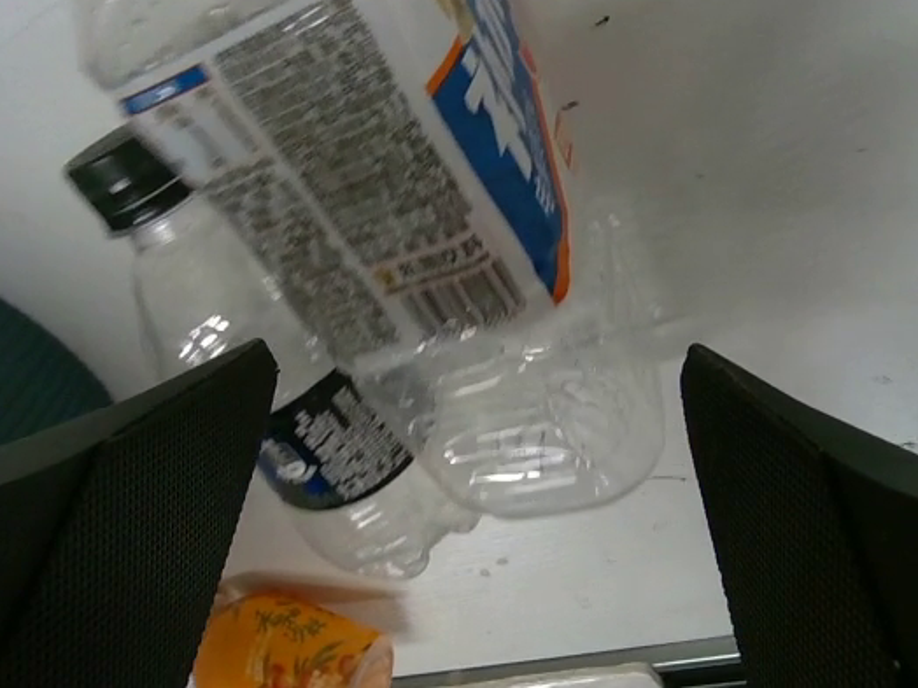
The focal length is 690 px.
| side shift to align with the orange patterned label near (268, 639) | 11 cm to the left. |
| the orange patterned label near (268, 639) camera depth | 34 cm. |
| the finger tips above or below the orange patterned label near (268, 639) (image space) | Above. |
